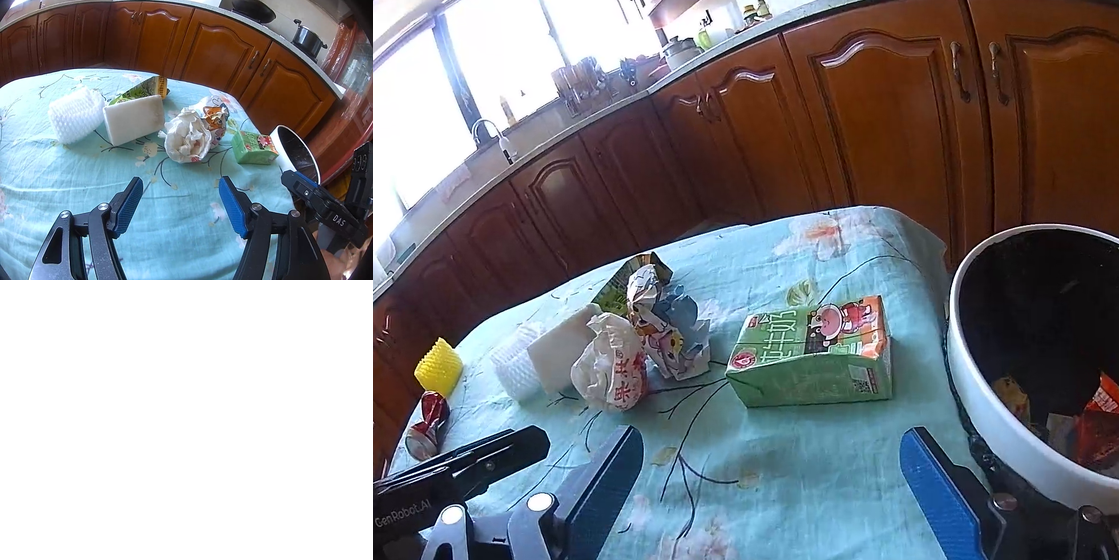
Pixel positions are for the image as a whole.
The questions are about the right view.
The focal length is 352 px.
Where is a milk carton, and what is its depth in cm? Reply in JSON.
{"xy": [814, 360], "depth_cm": 16.9}
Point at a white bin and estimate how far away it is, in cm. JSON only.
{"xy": [1017, 443], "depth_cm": 11.2}
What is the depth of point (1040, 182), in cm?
43.7
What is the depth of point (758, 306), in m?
0.271
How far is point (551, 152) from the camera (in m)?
1.109
